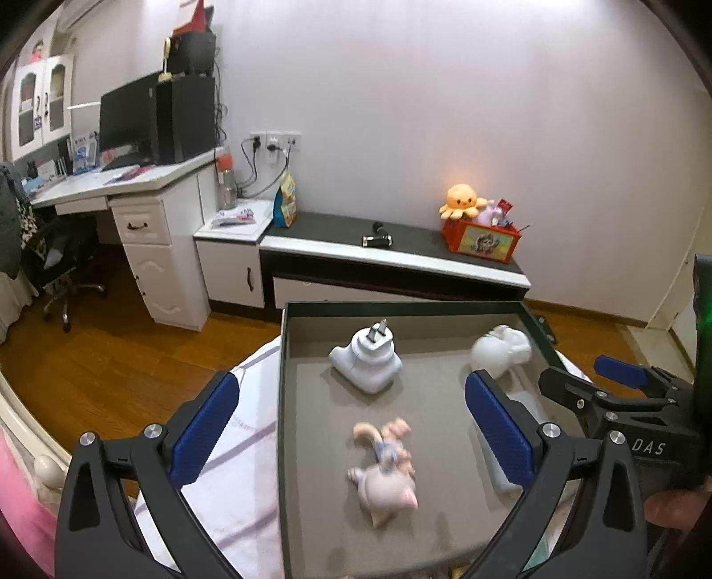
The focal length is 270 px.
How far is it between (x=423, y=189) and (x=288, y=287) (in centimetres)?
76.6

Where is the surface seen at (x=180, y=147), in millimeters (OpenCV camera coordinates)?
(-663, -572, 814)

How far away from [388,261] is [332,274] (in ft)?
0.78

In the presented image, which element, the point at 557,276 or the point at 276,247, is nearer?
the point at 276,247

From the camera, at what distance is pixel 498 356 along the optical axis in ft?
0.80

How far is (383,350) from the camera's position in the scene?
9.10 inches

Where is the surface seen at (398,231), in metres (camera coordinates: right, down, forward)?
(0.231, -0.286, 1.241)

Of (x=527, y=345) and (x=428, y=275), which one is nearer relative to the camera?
(x=527, y=345)

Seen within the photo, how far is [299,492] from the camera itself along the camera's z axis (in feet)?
0.55

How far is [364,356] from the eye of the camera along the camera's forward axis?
0.23m

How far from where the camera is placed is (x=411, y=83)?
89.7 cm

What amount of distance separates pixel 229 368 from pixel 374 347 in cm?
98.8

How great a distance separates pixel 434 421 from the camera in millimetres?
227

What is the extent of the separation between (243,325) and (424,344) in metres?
1.11

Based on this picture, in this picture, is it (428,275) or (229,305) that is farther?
(229,305)

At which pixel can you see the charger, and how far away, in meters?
[367,359], 0.233 meters

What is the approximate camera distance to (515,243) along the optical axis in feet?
3.54

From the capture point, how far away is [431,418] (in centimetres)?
23.0

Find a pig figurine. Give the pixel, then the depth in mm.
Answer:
(385,468), 157 mm
